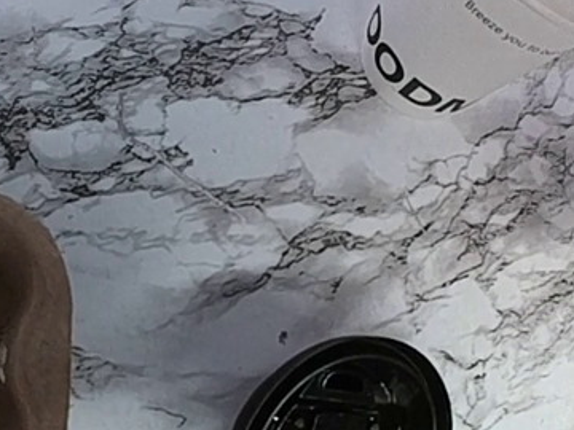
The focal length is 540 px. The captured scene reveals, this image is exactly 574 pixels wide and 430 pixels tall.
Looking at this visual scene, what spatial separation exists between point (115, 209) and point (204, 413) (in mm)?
88

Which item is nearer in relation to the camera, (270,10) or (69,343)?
(69,343)

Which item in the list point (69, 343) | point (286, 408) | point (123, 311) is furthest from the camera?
point (123, 311)

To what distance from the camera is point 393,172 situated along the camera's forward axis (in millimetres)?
249

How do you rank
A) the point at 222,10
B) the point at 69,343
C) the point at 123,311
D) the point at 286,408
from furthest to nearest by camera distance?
the point at 222,10 > the point at 123,311 > the point at 286,408 > the point at 69,343

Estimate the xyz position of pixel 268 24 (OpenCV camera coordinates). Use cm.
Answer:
(-0.8, -9.2, 25.1)

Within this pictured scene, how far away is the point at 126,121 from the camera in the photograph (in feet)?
0.713

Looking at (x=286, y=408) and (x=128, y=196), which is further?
(x=128, y=196)

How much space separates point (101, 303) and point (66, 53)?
0.365ft

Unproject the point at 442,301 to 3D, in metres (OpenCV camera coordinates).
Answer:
(0.072, 0.039, 0.240)

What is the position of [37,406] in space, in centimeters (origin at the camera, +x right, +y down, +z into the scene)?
(-7.4, 5.7, 14.2)

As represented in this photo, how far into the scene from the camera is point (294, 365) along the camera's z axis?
0.159 m

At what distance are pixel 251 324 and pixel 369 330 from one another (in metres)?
0.052

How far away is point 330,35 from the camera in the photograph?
260mm

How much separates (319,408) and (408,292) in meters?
0.076

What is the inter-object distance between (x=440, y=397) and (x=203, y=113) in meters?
0.151

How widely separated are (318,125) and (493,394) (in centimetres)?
15.2

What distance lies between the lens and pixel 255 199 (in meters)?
0.225

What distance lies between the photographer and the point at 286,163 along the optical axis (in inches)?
9.21

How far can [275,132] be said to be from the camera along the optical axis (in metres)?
0.236

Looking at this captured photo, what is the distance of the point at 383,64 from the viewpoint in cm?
23.9

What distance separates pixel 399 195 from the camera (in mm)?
247

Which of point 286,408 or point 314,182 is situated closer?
point 286,408
